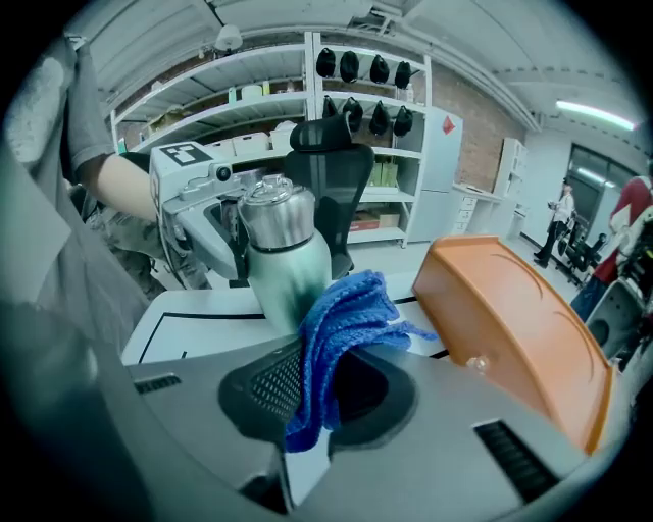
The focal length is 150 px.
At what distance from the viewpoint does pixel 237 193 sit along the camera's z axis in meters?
0.163

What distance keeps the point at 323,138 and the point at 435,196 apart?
4.890ft

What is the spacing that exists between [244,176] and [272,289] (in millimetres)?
1358

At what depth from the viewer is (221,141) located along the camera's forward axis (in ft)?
2.924

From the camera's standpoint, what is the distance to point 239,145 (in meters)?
0.944

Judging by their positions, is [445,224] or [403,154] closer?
[403,154]

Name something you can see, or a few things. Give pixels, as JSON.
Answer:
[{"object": "cloth", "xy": [342, 316]}]

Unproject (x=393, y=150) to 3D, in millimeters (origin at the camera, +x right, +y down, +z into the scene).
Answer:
(571, -928, 1085)

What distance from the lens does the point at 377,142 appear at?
1.517 metres

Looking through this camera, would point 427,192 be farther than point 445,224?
No

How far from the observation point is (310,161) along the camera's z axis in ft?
2.199

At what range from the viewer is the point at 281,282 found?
11.0cm

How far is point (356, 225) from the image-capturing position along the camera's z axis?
1691 millimetres

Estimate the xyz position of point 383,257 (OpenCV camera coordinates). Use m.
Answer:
(0.615, -0.024, 1.600)

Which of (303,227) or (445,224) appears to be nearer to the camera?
(303,227)

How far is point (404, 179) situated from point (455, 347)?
5.832 feet

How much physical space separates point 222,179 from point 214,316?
0.170 metres

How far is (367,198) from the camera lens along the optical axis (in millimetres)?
1386
